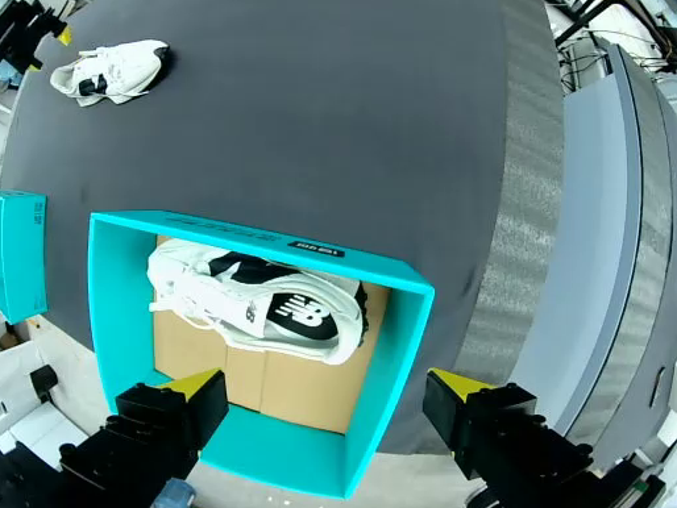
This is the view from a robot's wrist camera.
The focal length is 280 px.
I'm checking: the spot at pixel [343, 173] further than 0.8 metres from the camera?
No
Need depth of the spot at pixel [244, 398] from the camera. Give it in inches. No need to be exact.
I'd say 15 inches.
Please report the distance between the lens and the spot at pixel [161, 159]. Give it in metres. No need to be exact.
0.35 metres, roughly.
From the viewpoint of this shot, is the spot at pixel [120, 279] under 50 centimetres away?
Yes
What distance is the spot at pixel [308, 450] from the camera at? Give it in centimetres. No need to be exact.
The depth is 33 centimetres.
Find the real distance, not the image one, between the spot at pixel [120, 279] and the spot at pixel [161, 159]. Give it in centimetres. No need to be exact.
Roughly 19 centimetres in a straight line.
